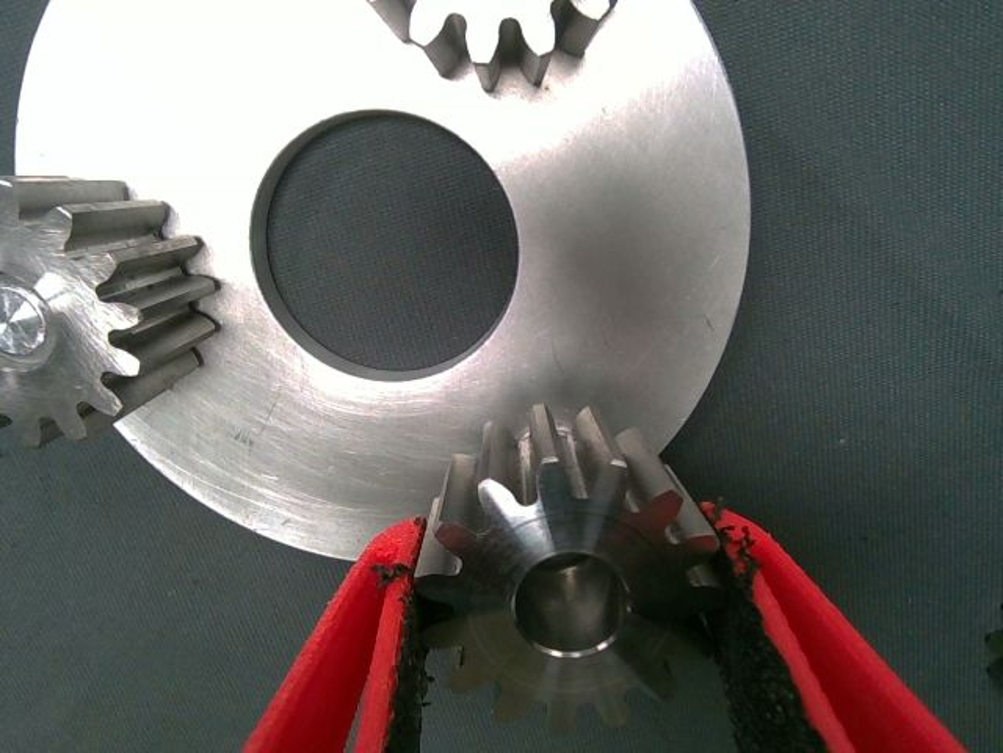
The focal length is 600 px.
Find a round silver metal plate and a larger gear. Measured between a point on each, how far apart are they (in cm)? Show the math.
Round silver metal plate: at (627, 204), depth: about 11.4 cm
Larger gear: at (568, 589), depth: about 8.3 cm
Offset across the image: about 6.3 cm
Depth offset = 11.4 - 8.3 = 3.1 cm
Straight-line distance = sqrt(offset across the image^2 + depth offset^2) = sqrt(6.3^2 + 3.1^2) = 7.0 cm
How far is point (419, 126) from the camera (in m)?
0.114
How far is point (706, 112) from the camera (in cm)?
10.9
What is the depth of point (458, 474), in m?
0.090
